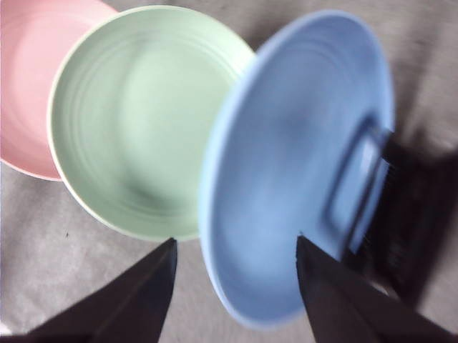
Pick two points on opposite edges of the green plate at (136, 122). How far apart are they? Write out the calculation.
True size: about 13.7 cm
Edges: (52, 89), (207, 137)
Size in the image = sqrt((207 - 52)^2 + (137 - 89)^2) = 162 px
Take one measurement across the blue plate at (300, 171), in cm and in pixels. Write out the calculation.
True size: about 18.2 cm
Edges: (239, 321), (350, 16)
Size in the image = sqrt((350 - 239)^2 + (321 - 16)^2) = 325 px
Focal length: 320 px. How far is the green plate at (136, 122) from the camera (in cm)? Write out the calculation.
Depth = focal length * true size / size in the image = 320 * 13.7 / 162 = 27.1 cm
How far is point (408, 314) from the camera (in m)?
0.071
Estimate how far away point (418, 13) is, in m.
0.308
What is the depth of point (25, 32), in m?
0.349
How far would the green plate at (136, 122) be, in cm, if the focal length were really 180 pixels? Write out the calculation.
Depth = focal length * true size / size in the image = 180 * 13.7 / 162 = 15.2 cm
